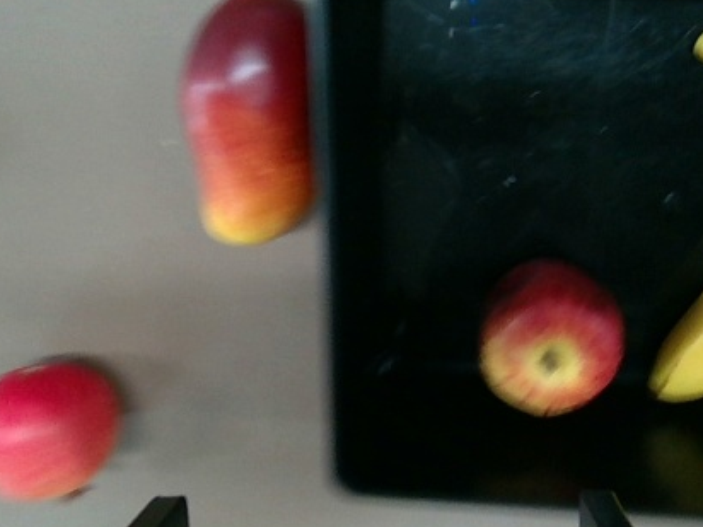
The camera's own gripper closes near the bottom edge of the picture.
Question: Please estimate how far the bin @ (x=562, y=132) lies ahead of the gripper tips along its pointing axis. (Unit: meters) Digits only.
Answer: 0.176

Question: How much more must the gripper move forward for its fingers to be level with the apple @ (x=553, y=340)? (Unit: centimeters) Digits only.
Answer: 14.3

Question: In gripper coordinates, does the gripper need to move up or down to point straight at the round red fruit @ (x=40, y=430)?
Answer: down

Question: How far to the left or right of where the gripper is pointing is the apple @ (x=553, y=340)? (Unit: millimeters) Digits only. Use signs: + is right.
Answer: 67

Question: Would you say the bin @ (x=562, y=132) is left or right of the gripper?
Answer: right

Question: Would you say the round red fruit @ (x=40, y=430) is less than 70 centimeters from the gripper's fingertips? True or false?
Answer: True

